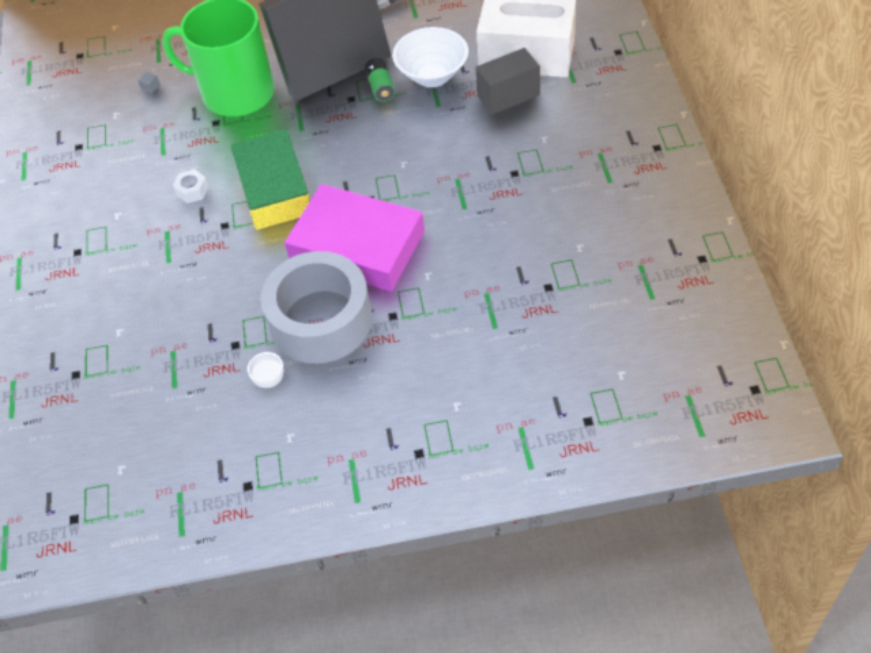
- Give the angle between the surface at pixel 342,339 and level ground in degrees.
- 90°.
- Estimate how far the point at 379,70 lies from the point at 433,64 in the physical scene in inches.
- 3 inches.
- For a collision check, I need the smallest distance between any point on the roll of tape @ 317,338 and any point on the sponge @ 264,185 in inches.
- 4 inches.
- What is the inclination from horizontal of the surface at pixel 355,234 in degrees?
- 0°.
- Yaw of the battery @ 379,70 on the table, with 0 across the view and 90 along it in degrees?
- 75°.
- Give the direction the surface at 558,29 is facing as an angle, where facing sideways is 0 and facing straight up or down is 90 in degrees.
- 89°.
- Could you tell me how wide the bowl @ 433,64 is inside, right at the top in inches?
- 3 inches.
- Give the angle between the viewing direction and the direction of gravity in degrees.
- 35°.
